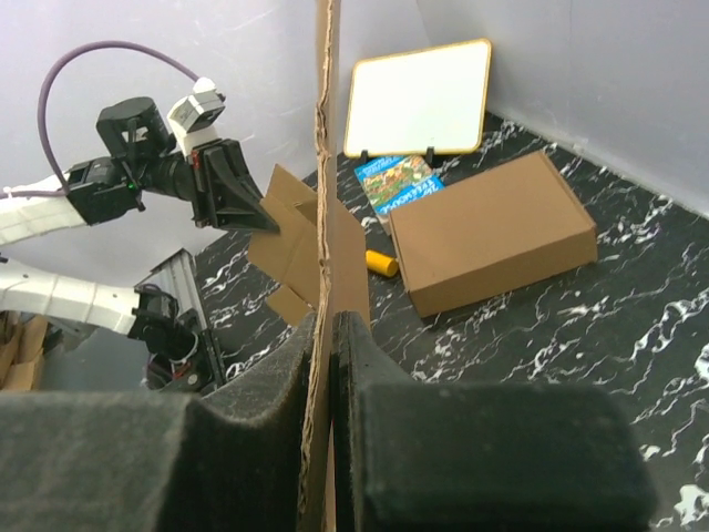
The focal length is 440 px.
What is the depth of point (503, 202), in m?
0.644
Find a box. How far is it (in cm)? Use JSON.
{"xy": [507, 227], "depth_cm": 61.3}
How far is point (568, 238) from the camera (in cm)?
56.6
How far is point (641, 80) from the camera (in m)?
0.571
